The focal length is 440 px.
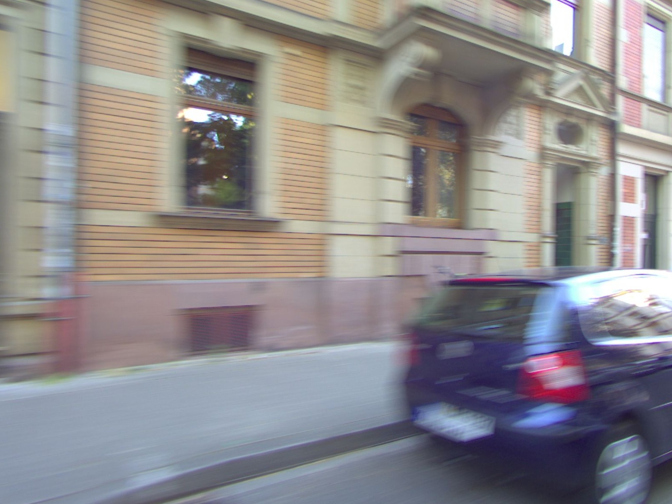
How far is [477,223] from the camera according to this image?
25.8 feet

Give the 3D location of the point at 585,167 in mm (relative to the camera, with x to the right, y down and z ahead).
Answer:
(5472, -1793, 9637)

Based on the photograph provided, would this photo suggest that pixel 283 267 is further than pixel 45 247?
Yes

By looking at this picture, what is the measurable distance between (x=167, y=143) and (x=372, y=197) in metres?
2.98

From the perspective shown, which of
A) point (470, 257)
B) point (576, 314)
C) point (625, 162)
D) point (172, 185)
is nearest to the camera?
point (576, 314)

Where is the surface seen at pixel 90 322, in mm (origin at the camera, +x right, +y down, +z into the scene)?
(-2722, 748, 4980)

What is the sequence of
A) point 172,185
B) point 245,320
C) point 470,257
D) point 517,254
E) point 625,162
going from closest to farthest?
point 172,185, point 245,320, point 470,257, point 517,254, point 625,162

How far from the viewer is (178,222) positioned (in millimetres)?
5455

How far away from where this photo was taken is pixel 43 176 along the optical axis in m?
4.76

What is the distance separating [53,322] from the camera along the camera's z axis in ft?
15.1

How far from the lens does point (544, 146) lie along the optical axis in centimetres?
883

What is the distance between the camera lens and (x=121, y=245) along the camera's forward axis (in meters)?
5.17

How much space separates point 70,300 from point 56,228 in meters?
0.74

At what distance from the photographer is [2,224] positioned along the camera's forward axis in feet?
15.0

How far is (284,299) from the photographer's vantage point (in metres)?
6.10

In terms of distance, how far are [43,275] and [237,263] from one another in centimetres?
211

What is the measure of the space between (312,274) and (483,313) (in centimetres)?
344

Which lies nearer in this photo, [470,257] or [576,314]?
[576,314]

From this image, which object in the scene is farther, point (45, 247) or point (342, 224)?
point (342, 224)

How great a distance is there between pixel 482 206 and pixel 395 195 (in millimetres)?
1920

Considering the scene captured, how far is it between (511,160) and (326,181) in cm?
393

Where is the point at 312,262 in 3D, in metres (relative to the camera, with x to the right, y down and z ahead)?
(-0.34, 0.15, 6.41)

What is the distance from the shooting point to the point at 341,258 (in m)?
6.54
